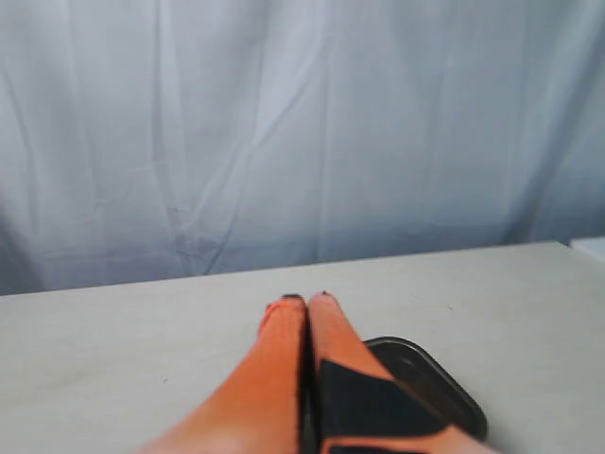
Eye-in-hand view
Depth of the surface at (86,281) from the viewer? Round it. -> About 81 centimeters
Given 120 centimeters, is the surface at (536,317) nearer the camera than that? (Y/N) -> Y
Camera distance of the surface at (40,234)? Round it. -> About 76 centimeters
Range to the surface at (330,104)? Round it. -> About 83 centimeters
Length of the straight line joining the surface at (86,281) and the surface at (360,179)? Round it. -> About 53 centimeters
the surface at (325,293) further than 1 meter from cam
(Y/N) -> N
